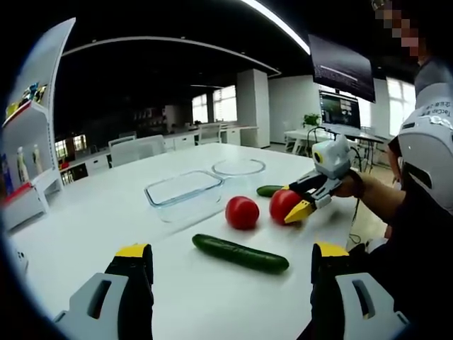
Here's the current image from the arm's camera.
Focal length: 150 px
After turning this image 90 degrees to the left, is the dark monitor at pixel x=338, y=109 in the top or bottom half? top
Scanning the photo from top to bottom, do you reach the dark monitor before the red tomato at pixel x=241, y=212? yes
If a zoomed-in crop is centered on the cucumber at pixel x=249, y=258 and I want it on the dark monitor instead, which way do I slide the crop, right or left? right
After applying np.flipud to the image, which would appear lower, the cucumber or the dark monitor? the dark monitor
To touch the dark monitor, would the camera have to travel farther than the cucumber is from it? yes
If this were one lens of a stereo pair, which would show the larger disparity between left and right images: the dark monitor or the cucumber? the cucumber
